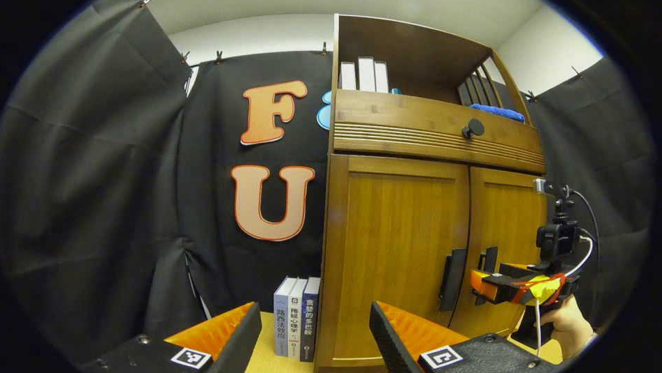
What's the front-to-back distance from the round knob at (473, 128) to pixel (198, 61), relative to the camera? Something like 0.526 m.
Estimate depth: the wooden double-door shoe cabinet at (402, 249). I'd estimate 0.383 m.
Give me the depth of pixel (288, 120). Maybe 0.863 m.
